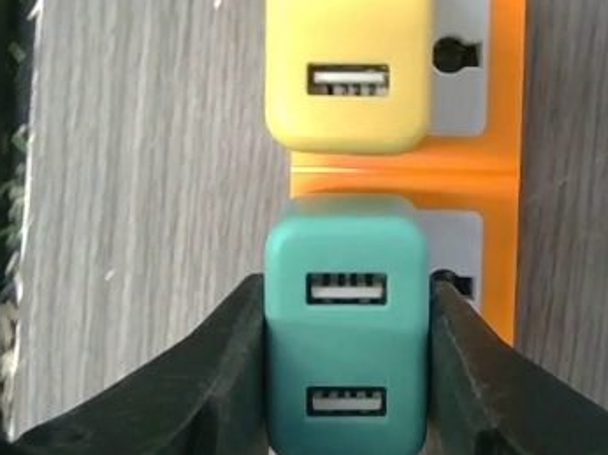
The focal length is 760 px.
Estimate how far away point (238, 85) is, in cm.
19.4
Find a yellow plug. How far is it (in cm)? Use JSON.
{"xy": [347, 104], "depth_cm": 11.7}
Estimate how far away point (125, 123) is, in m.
0.197
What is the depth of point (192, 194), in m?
0.197
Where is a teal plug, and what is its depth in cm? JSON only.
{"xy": [347, 288], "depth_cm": 11.8}
